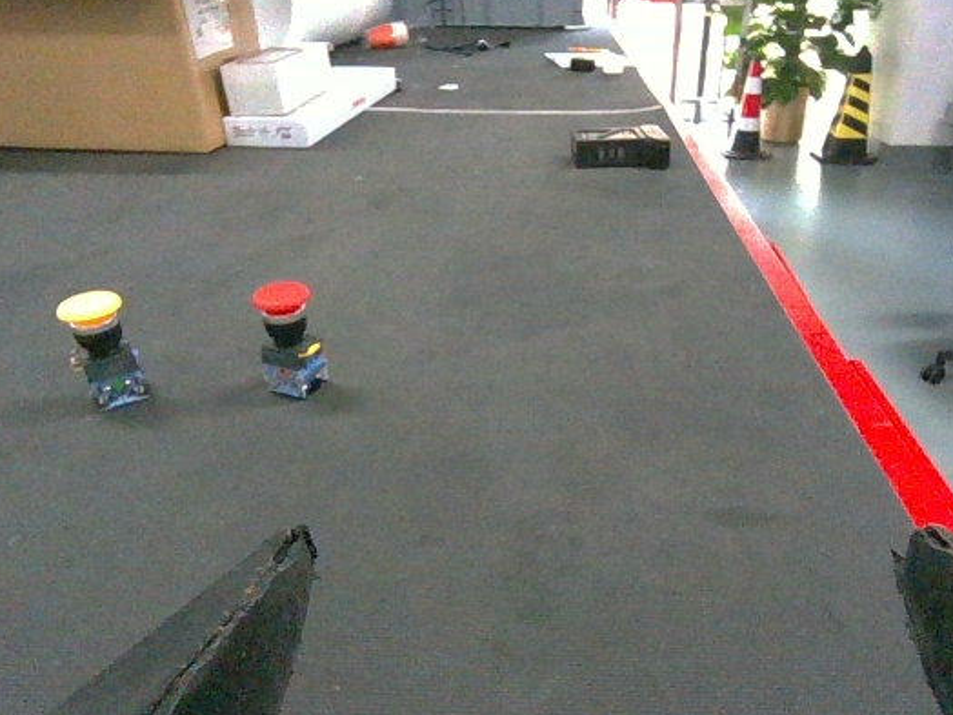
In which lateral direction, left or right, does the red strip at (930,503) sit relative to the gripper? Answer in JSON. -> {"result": "right"}
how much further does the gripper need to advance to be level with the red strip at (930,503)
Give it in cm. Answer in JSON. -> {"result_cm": 27.6}
